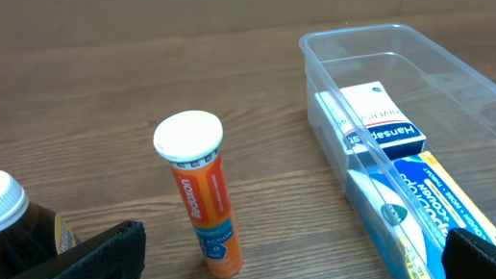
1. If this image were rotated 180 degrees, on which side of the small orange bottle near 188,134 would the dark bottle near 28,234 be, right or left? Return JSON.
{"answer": "right"}
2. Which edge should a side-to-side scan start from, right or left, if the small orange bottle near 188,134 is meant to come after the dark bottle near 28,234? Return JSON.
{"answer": "left"}
